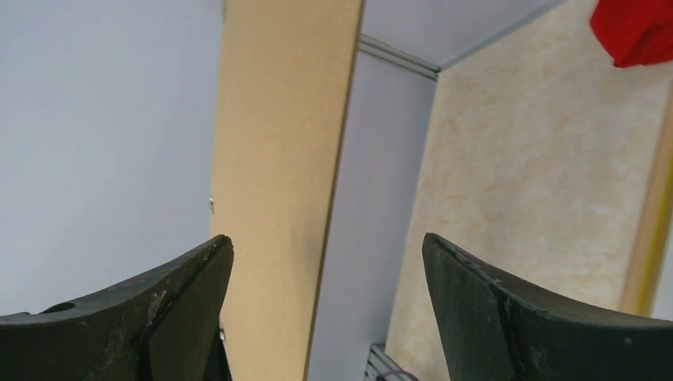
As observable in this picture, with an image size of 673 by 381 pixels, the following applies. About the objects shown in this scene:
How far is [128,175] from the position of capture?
0.696 metres

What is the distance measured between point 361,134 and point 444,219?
299 millimetres

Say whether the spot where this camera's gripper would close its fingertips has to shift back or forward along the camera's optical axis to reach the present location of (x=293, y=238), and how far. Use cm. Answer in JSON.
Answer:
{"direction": "forward", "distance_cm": 2.0}

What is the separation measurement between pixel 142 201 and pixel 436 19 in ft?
2.374

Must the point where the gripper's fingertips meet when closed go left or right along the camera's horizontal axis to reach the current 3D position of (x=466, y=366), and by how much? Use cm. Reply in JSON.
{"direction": "right", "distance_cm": 4.3}

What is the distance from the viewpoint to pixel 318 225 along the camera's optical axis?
0.472 ft

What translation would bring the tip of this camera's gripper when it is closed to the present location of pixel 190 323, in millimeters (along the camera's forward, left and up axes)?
(-44, 41, -20)

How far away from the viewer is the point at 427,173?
0.817m

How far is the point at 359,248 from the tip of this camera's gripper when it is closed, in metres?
0.720

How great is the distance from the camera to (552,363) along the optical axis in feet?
0.204

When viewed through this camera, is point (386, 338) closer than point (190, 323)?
No

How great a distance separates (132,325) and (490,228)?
0.604 meters

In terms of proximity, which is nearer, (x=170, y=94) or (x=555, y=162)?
(x=555, y=162)

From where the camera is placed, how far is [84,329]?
60 mm

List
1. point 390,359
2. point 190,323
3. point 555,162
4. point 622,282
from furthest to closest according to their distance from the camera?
point 390,359 > point 555,162 > point 622,282 > point 190,323

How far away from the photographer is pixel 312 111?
15.3 centimetres

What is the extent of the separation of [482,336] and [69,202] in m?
0.801

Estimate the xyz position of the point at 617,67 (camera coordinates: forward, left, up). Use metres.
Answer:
(0.447, -0.370, 0.166)

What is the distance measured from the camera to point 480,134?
2.207 ft

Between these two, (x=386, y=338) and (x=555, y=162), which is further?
(x=386, y=338)

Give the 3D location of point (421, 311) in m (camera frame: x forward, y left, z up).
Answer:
(0.712, -0.177, -0.247)

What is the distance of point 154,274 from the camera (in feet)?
0.320

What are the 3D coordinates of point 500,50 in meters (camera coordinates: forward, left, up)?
(0.675, -0.324, 0.283)

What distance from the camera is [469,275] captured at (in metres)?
0.099

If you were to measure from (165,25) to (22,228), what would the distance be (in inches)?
19.25

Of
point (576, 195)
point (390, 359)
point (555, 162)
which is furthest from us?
point (390, 359)

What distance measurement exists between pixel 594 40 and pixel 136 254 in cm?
88.0
